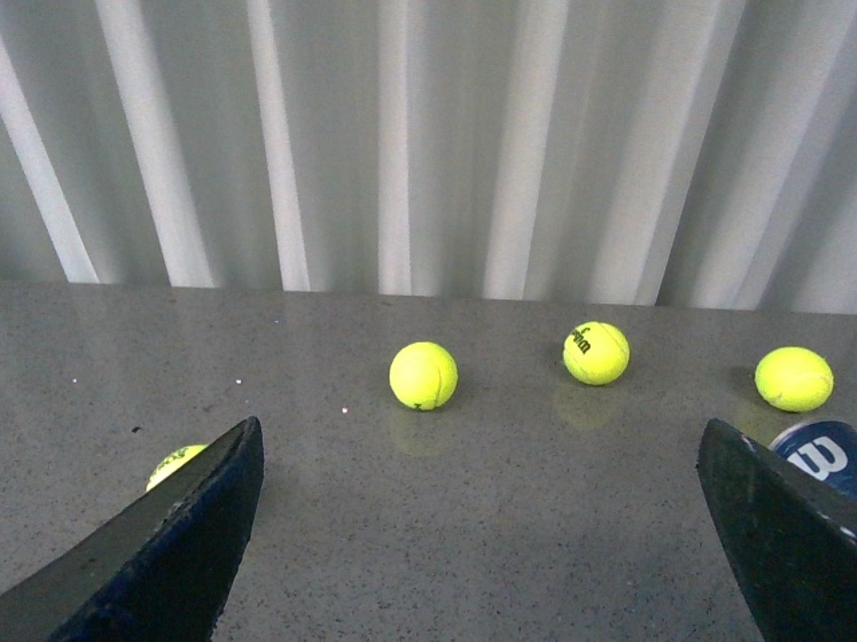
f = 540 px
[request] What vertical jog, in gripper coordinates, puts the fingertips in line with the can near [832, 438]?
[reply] down: 14.7 cm
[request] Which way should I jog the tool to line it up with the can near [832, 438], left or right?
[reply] right
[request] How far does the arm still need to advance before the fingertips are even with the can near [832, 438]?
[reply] 16.5 cm
